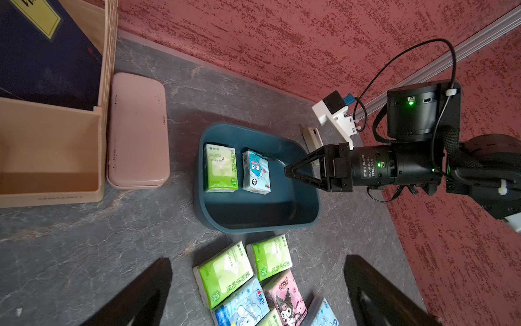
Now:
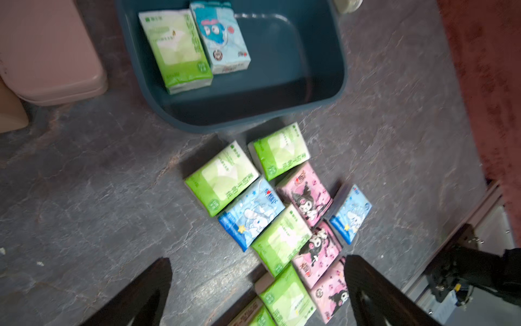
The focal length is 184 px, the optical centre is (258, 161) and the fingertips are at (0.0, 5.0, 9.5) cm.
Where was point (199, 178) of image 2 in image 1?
[210, 269]
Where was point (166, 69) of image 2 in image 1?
[212, 177]
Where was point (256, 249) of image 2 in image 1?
out of view
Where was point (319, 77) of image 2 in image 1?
[301, 203]
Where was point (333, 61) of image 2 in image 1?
[311, 193]
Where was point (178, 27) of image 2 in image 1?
[226, 156]
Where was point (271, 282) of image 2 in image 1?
out of view
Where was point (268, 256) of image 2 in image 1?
out of view
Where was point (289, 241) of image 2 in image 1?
out of view
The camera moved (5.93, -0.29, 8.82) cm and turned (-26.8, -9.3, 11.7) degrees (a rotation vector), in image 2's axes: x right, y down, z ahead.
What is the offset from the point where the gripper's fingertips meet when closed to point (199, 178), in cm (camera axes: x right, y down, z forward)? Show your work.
In image 1: (210, 269)
Lens distortion: small
Corrected for the turn = (210, 269) rotated by (26.8, 9.3, -11.7) degrees = (257, 175)
Shift in x = 257 − 199 = 58 px
Pixels from centre = 257 − 258 = -1 px
Depth = (focal length × move right − pixels from centre × move ahead) / shift = (184 × 5.93 − (-1) × 8.82) / 58 = (1091.12 − (-8.82)) / 58 = 1099.94 / 58 = 19.0 cm
Right of the camera = (x − centre x) × depth / focal length = (199 − 258) × 19.0 / 184 = -6.1 cm
Down from the camera = (y − centre y) × depth / focal length = (178 − 161) × 19.0 / 184 = 1.8 cm
From the fingertips = (right, down, depth) − fingertips = (-6.1, 1.8, 19.0) − (0.0, 5.0, 9.5) = (-6.1, -3.2, 9.5) cm
Between the fingers? no
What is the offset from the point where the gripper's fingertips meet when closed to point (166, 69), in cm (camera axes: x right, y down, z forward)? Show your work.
In image 1: (212, 177)
Lens distortion: small
Corrected for the turn = (212, 177) rotated by (26.8, 9.3, -11.7) degrees = (236, 95)
Shift in x = 236 − 166 = 70 px
Pixels from centre = 236 − 258 = -22 px
Depth = (focal length × move right − pixels from centre × move ahead) / shift = (184 × 5.93 − (-22) × 8.82) / 70 = (1091.12 − (-194.04)) / 70 = 1285.16 / 70 = 18.4 cm
Right of the camera ≈ -9.3 cm
Down from the camera ≈ -8.7 cm
From the fingertips = (right, down, depth) − fingertips = (-9.3, -8.7, 18.4) − (0.0, 5.0, 9.5) = (-9.3, -13.7, 8.9) cm
Between the fingers? no
